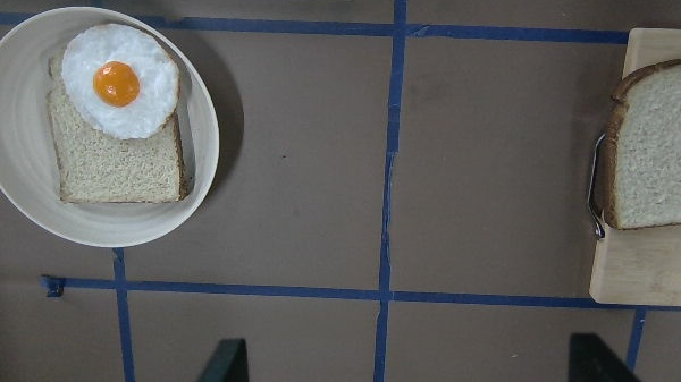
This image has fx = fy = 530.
Operator: Approach-axis distance from fingertips to the fried egg, please.
A) 25.9 cm B) 9.6 cm C) 15.7 cm
Robot: A
Operator: How far must the end effector travel sideways and vertically to aim directly at the bread located at (664, 145)?
A) 22.5 cm left, 3.8 cm down B) 22.5 cm right, 3.8 cm down C) 22.5 cm right, 3.8 cm up D) 22.5 cm left, 3.8 cm up
Robot: C
Operator: how far away is the plate located at (28, 169) from the camera in this shot
A) 45.0 cm B) 83.3 cm C) 286.2 cm D) 154.4 cm
Robot: A
Operator: what's the in-plane offset to the fried egg from the tool tip's line
A) 20.3 cm right, 9.3 cm down B) 20.3 cm left, 9.3 cm down C) 20.3 cm left, 9.3 cm up D) 20.3 cm right, 9.3 cm up
Robot: C
